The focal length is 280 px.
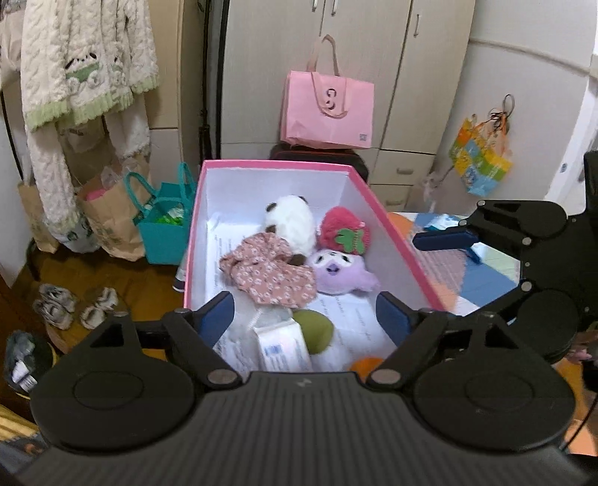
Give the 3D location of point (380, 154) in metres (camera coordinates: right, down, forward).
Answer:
(0.355, -0.343, 1.196)

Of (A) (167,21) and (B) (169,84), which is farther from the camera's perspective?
(B) (169,84)

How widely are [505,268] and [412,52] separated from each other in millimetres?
926

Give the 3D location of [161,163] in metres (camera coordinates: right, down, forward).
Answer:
(-0.623, -0.299, 1.102)

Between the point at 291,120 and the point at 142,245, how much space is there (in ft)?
2.338

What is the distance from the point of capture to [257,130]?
1.006 m

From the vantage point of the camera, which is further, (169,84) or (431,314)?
(169,84)

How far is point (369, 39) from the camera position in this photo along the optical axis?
84.4cm

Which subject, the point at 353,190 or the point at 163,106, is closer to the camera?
the point at 353,190

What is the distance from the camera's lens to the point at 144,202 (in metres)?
0.929

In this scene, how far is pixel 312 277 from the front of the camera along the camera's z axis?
0.905 feet

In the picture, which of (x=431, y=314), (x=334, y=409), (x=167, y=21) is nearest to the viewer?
(x=334, y=409)

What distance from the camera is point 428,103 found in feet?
3.489

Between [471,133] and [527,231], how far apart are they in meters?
0.984

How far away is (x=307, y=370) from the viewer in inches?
8.62

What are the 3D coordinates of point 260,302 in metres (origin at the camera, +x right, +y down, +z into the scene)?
(-0.037, 0.065, 0.243)

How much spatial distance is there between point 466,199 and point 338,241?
1031 millimetres

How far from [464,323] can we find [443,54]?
4.187ft

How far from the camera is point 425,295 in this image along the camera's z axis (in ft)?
0.750

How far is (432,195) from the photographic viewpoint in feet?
4.181

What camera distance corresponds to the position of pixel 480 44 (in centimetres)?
84.4

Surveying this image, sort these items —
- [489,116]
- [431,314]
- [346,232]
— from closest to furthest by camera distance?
1. [431,314]
2. [346,232]
3. [489,116]

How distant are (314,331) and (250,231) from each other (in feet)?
0.630
